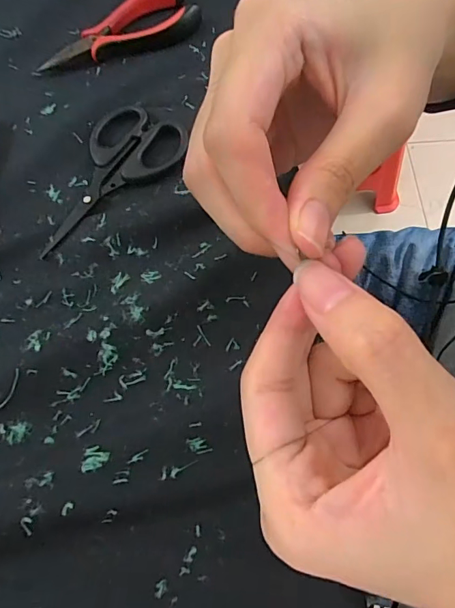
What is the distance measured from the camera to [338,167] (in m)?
0.125

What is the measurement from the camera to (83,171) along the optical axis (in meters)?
0.274

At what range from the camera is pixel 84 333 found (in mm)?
228

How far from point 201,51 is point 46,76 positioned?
11.1 centimetres

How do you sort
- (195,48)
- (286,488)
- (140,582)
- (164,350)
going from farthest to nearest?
(195,48) > (164,350) > (140,582) > (286,488)

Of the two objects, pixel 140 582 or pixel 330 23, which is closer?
pixel 330 23

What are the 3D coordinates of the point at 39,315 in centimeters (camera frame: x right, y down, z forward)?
(-10.0, 0.4, 24.3)

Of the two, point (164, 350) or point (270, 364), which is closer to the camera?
point (270, 364)

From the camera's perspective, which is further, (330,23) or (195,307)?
(195,307)

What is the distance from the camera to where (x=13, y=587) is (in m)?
0.200

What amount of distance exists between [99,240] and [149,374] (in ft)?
0.269

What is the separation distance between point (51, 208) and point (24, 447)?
0.440ft

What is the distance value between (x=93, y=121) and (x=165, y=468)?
218mm

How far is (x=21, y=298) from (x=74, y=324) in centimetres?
3.9

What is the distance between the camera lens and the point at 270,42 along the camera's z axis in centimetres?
11.8

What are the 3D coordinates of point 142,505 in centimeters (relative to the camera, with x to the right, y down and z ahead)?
(-3.6, 8.5, 19.9)

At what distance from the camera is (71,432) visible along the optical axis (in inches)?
8.60

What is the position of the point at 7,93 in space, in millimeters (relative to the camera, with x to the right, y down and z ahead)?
(-152, -147, 302)

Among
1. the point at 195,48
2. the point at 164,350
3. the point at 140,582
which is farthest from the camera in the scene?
the point at 195,48

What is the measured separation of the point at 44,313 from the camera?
0.243 meters

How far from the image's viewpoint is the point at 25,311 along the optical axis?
0.245 m

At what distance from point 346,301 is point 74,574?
17.2 cm

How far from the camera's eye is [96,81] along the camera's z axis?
300mm
